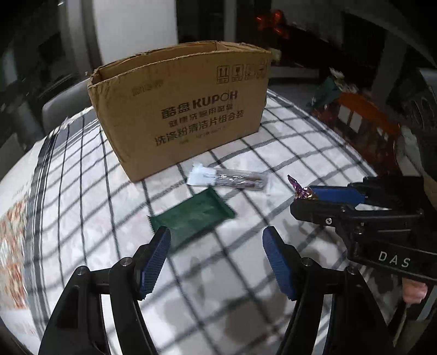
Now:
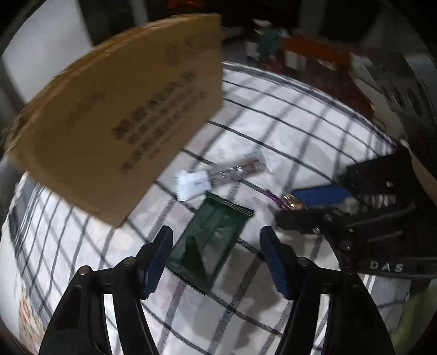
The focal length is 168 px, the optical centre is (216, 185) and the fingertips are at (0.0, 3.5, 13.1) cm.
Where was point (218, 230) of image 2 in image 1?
[202, 214]
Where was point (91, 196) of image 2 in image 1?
[126, 147]
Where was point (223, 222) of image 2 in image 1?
[208, 210]
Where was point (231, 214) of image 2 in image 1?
[217, 208]
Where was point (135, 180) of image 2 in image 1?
[163, 153]
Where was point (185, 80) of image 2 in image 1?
[228, 97]
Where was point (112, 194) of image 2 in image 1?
[142, 154]
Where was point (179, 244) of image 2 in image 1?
[168, 212]
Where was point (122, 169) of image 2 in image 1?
[157, 140]
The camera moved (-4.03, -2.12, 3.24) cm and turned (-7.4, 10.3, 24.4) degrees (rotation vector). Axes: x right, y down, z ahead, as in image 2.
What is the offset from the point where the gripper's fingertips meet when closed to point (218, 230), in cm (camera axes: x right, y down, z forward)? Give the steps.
Same point in image 1: (202, 214)
Lens distortion: small
With the camera's turn undone = (202, 214) rotated by (7.4, -10.3, -24.4) degrees = (181, 203)
Parallax in x = 181 - 218 = -37 px
Pixels from centre = 181 - 216 = -35 px
Depth = (focal length * move right - pixels from centre * move ahead) / parallax = (168 * (-4.03) - (-35) * 3.24) / (-37) = (-677.04 - (-113.4)) / (-37) = -563.64 / (-37) = 15.2 cm
Right of the camera = (x - centre x) * depth / focal length = (218 - 216) * 15.2 / 168 = 0.2 cm
Down from the camera = (y - centre y) * depth / focal length = (230 - 185) * 15.2 / 168 = 4.1 cm
Offset = (right, down, depth) - fingertips = (0.2, 4.1, 15.2) - (0.0, 3.5, 13.1) = (0.2, 0.6, 2.1) cm
Between the fingers? no
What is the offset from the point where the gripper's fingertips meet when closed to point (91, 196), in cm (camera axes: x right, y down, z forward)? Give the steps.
Same point in image 1: (126, 147)
Lens distortion: too large to triangulate
Estimated depth ~ 11.1 cm
Right of the camera ~ -10.4 cm
Down from the camera ~ 0.9 cm
Offset = (right, down, depth) - fingertips = (-10.4, 0.9, 11.1) - (0.0, 3.5, 13.1) = (-10.4, -2.6, -2.0) cm
Between the fingers? no
